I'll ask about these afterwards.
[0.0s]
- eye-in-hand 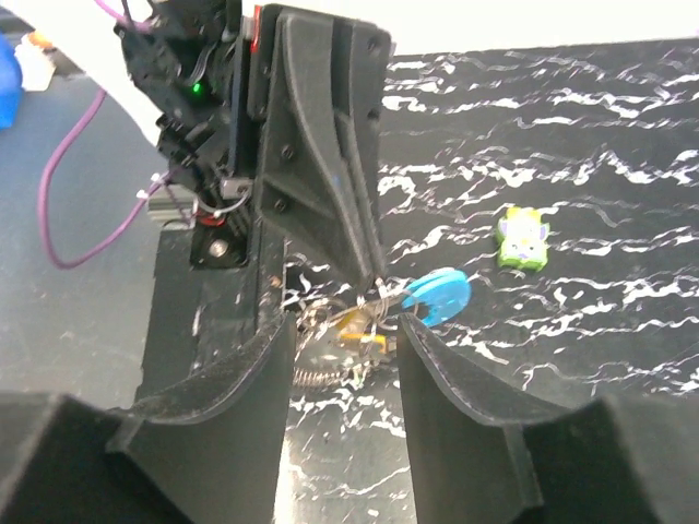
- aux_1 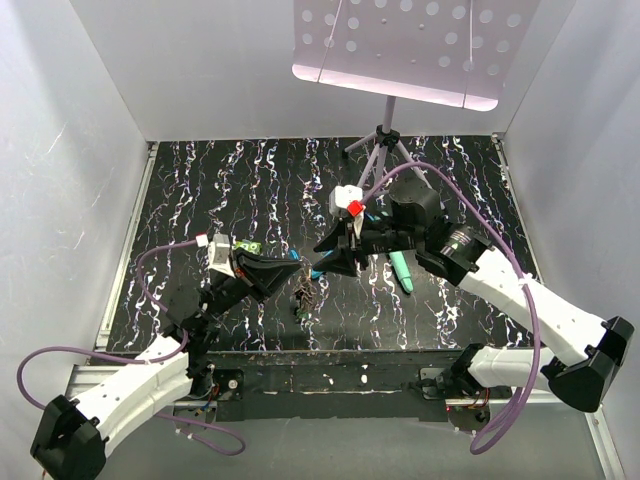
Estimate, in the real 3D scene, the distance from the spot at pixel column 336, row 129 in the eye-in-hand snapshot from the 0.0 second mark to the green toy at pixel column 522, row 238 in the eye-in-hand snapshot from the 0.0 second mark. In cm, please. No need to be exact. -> Approximately 34 centimeters
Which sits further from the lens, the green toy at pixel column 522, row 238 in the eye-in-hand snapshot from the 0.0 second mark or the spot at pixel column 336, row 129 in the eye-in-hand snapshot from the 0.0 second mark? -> The green toy at pixel column 522, row 238 in the eye-in-hand snapshot from the 0.0 second mark
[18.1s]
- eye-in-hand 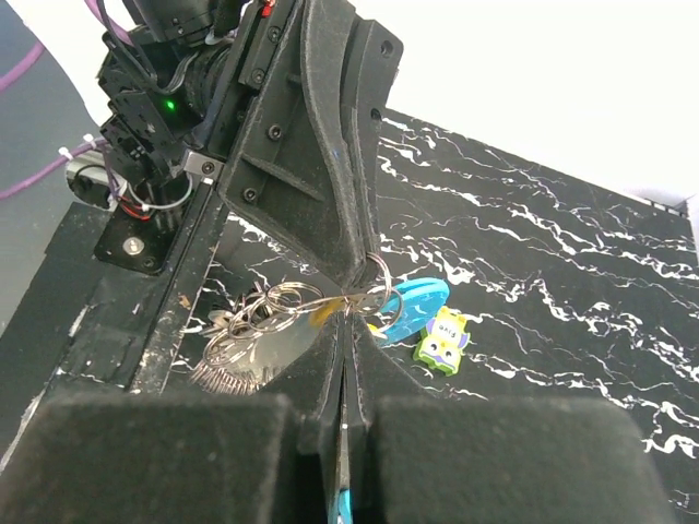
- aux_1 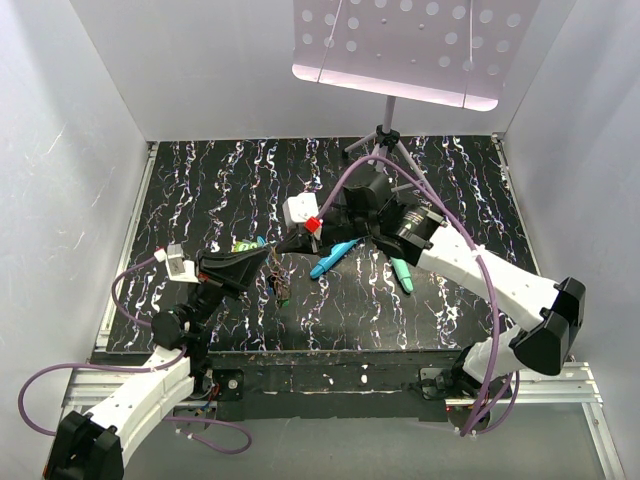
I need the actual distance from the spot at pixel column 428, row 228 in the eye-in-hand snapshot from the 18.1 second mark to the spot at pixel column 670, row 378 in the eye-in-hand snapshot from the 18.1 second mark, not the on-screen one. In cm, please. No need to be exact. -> Approximately 38 centimeters
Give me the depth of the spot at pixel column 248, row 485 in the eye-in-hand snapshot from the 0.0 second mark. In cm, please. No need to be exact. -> Approximately 7 centimeters
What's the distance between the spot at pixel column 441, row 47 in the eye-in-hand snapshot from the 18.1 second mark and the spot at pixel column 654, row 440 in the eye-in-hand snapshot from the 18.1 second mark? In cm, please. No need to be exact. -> Approximately 58 centimeters
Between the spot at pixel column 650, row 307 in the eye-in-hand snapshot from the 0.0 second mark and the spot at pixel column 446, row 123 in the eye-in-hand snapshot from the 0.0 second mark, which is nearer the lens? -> The spot at pixel column 650, row 307 in the eye-in-hand snapshot from the 0.0 second mark
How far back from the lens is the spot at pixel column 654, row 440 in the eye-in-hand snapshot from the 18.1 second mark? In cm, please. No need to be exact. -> Approximately 52 centimeters
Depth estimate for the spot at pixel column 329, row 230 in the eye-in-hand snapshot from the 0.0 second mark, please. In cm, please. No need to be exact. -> Approximately 20 centimeters
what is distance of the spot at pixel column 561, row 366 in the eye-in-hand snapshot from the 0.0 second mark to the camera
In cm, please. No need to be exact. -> Approximately 43 centimeters
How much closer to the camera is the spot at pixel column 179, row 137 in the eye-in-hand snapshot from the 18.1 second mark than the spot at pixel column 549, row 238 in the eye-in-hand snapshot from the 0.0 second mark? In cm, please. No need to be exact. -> 21 centimeters
